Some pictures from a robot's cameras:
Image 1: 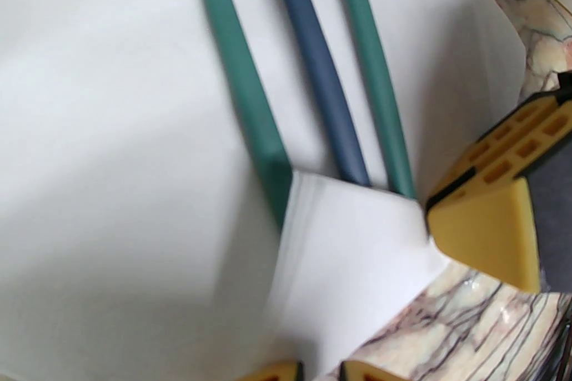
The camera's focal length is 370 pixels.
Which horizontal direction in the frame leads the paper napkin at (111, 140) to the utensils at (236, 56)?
Right

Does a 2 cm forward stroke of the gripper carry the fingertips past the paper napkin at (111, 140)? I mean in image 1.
Yes

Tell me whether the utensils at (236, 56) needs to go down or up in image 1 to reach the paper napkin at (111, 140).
Down

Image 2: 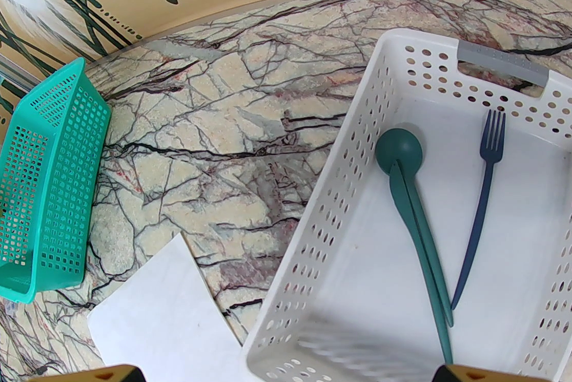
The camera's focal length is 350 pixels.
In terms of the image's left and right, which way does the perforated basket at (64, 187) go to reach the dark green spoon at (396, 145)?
Right

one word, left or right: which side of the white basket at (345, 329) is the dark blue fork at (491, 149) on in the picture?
Right

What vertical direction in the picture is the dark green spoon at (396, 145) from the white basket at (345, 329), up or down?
Up

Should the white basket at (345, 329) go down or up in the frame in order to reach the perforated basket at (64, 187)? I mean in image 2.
Up

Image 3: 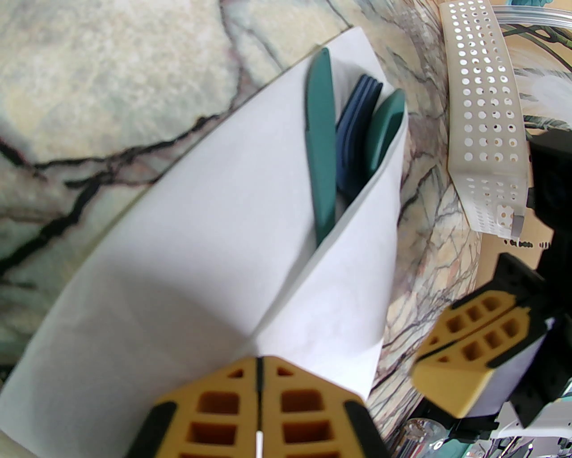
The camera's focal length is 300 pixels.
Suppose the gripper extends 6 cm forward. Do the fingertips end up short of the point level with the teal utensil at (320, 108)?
No

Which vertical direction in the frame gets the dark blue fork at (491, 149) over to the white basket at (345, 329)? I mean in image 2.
Down

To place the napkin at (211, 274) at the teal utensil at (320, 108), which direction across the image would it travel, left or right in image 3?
Right

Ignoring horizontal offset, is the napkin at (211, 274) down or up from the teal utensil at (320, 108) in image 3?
Down

